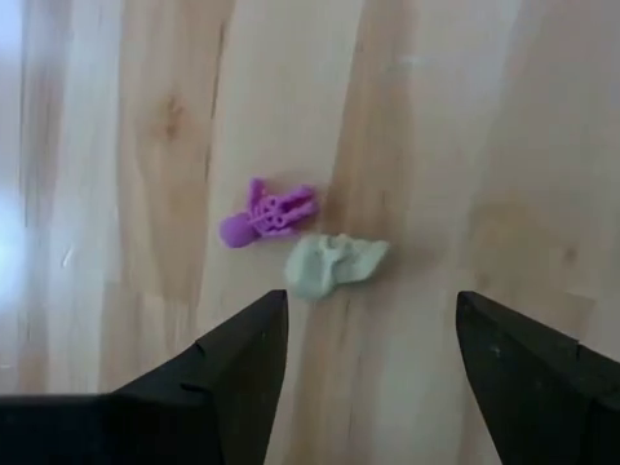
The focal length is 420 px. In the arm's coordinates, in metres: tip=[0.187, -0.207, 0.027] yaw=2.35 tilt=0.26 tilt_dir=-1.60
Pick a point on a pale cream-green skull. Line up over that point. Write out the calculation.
Pale cream-green skull: at (333, 260)
Spot straight below the gripper: (384, 274)
Gap right in the image ≈ -0.016 m
Gap up in the image ≈ 0.007 m
Image right, in the arm's axes = (cos(yaw), sin(yaw)) = (cos(2.35), sin(2.35)) = (-0.703, 0.711)
Image up, in the arm's axes = (-sin(yaw), cos(yaw)) = (-0.711, -0.703)
Move = gap right * image right + gap up * image up = -0.016 * (-0.703, 0.711) + 0.007 * (-0.711, -0.703) = (0.006, -0.016) m
Goal = tip + move = (0.187, -0.207) + (0.006, -0.016) = (0.193, -0.223) m
Distance to move = sqrt(0.006^2 + (-0.016)^2) = 0.017 m
Lined up already (within 0.02 m)? 0.017 < 0.02, so yes
